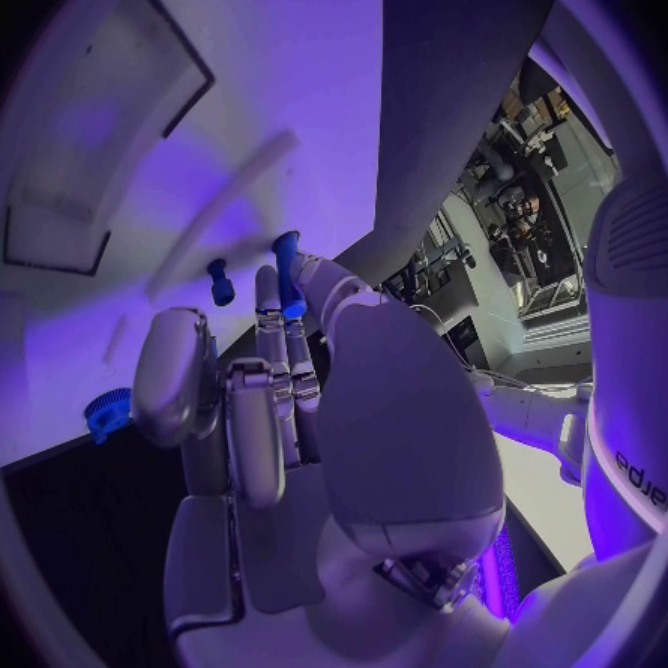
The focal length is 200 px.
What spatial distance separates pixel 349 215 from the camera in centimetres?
17.1

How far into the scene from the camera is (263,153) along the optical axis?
7.5cm

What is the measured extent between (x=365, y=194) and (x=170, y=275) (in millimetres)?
151

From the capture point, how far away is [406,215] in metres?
0.256

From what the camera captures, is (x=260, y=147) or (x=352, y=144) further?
(x=352, y=144)

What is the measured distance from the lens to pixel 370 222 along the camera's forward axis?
0.209 m

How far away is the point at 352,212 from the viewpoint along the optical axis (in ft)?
0.555

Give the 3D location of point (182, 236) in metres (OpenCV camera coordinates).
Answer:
(-0.077, -0.040, 0.081)

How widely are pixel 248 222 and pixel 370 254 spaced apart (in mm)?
249

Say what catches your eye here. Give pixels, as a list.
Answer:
- blue peg (288,276)

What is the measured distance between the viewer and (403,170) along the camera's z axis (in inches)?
6.12

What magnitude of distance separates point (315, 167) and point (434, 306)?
1.464 m

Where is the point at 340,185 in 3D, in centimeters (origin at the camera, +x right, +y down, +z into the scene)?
(0.4, -8.4, 12.8)

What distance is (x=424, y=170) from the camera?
0.562 feet

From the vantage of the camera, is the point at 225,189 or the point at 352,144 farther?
the point at 352,144

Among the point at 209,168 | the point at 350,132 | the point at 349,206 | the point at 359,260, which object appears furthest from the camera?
the point at 359,260

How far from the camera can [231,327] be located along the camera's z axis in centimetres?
21.2

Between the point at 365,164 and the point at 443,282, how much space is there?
4.782 ft
